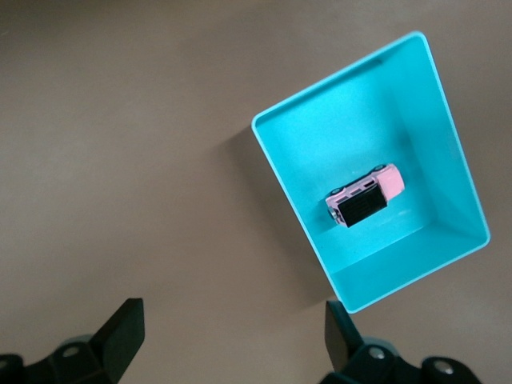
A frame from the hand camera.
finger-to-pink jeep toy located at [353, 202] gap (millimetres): 349
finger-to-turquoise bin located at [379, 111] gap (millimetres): 433
